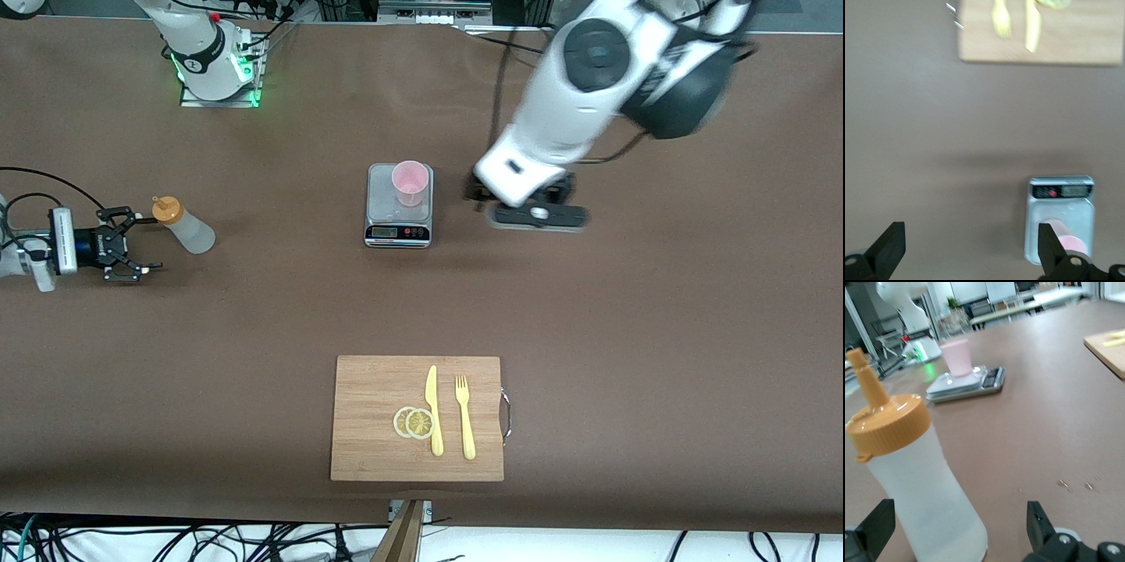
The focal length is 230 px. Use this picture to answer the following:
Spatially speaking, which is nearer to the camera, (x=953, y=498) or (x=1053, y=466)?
(x=953, y=498)

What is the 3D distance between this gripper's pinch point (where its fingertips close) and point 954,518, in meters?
0.023

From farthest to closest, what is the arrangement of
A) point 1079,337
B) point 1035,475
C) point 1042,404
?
point 1079,337, point 1042,404, point 1035,475

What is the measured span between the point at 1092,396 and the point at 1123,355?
0.184 meters

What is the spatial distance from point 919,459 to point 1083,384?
420 mm

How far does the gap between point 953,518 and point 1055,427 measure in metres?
0.240

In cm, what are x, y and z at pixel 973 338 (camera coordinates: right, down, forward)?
(-7.5, -51.8, 140.3)

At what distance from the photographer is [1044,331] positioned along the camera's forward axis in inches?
41.14

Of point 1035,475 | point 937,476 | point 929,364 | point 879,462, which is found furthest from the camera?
point 929,364

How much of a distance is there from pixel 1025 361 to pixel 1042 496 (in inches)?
21.02

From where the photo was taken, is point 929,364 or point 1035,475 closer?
point 1035,475

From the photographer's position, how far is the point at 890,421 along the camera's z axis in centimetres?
13.0

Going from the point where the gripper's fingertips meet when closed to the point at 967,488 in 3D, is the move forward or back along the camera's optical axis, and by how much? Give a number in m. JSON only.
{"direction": "forward", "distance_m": 0.128}

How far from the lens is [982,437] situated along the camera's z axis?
39.0 centimetres

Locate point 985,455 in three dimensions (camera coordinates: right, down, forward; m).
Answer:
(0.000, 0.051, 0.343)

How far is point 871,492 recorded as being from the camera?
33.3 centimetres

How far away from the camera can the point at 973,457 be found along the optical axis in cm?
34.6

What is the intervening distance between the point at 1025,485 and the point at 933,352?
1.037 metres

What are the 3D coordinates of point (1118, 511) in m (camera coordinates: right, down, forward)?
(0.127, 0.085, 0.215)

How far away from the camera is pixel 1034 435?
35.7 centimetres

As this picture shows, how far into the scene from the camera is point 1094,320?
97.1cm

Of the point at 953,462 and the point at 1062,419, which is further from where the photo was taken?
the point at 1062,419

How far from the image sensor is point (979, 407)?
501 mm

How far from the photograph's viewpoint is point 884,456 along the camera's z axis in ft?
0.441

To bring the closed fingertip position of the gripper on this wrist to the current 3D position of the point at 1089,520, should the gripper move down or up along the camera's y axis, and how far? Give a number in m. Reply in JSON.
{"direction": "down", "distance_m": 0.033}

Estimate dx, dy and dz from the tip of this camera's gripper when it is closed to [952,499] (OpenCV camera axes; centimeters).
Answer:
(-1.0, 0.0, 1.1)

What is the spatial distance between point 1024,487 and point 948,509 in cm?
12.6
